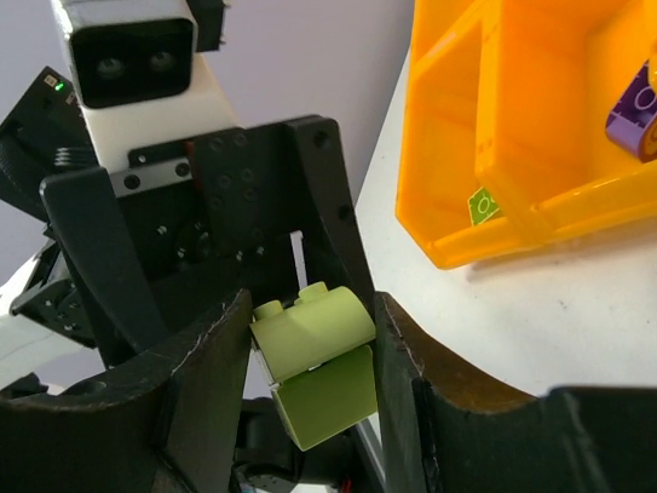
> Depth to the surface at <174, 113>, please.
185 mm.
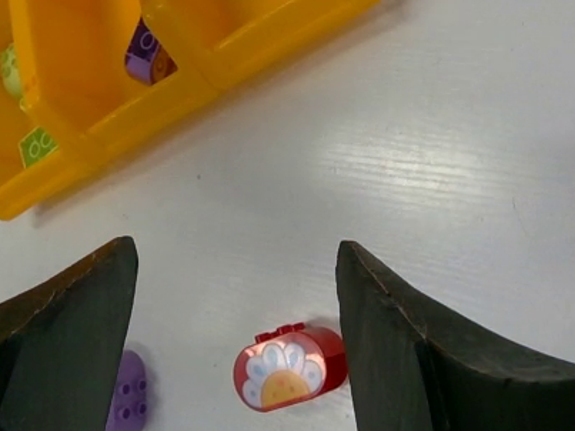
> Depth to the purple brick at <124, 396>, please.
393 mm.
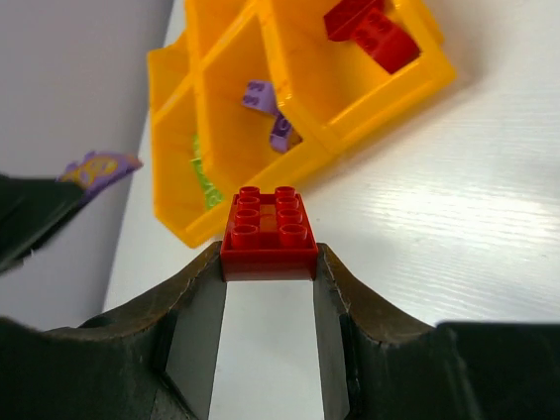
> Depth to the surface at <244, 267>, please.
126 mm.
